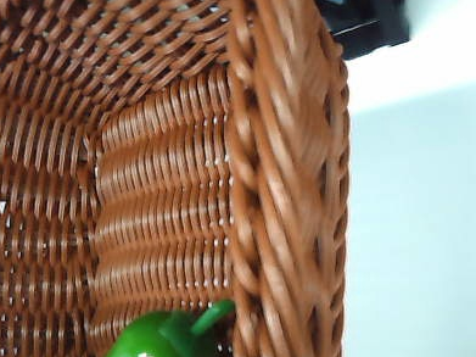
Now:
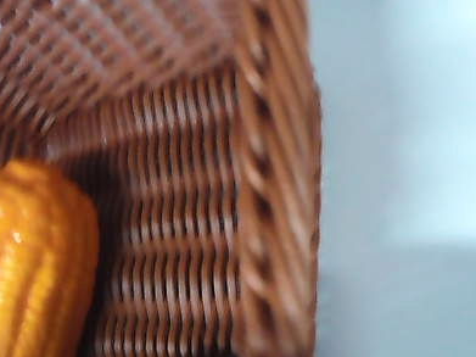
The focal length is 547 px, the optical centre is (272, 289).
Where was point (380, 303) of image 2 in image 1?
out of view
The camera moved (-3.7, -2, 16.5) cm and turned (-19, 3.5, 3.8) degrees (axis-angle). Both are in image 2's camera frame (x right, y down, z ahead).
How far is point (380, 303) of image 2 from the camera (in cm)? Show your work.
In image 1: out of view, so can't triangulate
Depth: about 17.3 cm
